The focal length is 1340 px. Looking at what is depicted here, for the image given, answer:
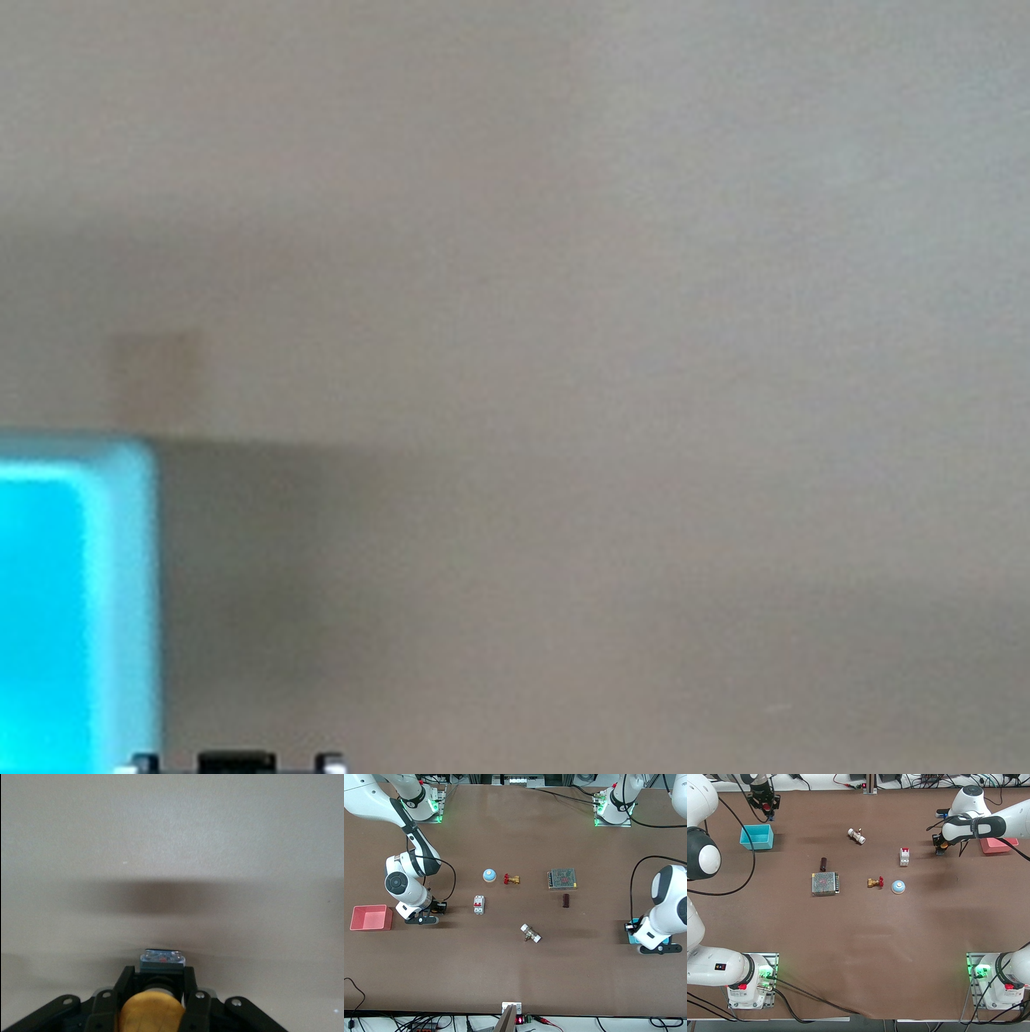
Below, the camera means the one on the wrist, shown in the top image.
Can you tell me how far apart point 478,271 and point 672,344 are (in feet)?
0.161

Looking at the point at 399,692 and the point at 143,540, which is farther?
the point at 399,692

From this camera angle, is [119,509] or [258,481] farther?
[258,481]

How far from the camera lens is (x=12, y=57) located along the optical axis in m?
0.312

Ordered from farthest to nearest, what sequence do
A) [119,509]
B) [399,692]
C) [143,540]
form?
1. [399,692]
2. [143,540]
3. [119,509]

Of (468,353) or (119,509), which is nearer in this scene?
(119,509)

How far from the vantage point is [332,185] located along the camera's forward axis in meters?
0.320

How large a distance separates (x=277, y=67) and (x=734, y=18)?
0.343 ft

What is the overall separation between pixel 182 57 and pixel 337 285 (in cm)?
6.5

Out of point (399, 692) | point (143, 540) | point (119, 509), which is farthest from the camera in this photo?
point (399, 692)

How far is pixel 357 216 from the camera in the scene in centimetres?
32.1

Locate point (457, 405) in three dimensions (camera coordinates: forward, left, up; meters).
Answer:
(0.328, 0.015, -0.005)

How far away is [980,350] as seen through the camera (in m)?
0.332

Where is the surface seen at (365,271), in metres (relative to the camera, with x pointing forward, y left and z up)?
(0.323, 0.037, 0.028)

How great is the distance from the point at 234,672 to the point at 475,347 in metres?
0.104

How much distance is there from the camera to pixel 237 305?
0.322m

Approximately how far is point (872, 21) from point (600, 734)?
0.180 meters

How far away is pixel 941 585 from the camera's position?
0.340 metres

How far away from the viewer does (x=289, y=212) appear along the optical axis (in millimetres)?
320

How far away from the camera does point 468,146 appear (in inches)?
12.60

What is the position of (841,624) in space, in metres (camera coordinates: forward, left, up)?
(0.340, -0.078, -0.058)

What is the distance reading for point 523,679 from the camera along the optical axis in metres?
0.339

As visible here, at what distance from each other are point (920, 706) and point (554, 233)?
5.81 inches
